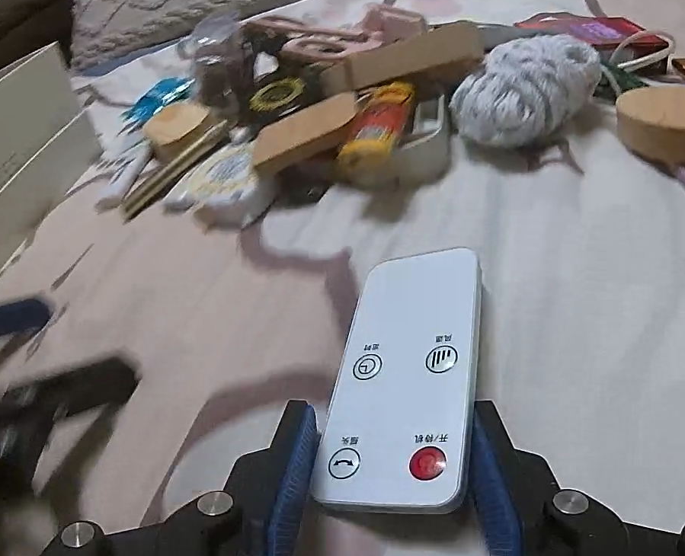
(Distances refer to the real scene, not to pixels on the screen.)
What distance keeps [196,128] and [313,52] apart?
0.094m

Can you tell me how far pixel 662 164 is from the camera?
16.5cm

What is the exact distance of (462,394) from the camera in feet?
0.352

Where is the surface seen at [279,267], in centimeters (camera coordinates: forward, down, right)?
(18.3, -0.4, -2.5)

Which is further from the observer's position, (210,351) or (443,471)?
(210,351)

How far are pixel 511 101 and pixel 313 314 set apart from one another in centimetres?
11.6

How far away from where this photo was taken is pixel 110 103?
49.3cm

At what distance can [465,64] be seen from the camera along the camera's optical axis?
0.191 meters

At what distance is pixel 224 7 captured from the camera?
0.624 metres

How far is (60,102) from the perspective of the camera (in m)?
0.334

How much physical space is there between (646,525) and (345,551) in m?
0.072

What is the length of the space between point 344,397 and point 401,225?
0.263ft

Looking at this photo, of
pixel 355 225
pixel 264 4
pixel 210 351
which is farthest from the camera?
pixel 264 4

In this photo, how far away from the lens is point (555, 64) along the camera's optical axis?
177 mm

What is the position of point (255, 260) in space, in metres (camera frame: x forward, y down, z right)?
(0.193, -0.007, -0.036)

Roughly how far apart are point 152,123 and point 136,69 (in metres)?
0.266

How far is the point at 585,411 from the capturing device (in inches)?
4.20

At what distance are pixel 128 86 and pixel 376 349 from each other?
0.524m

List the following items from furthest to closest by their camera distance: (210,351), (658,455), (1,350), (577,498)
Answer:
(1,350)
(210,351)
(658,455)
(577,498)

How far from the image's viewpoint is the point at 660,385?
10.3 cm

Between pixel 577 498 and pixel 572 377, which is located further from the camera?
pixel 572 377

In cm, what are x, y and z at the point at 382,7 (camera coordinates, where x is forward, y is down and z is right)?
(27.0, -17.6, 2.2)

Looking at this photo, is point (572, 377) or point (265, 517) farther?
point (572, 377)
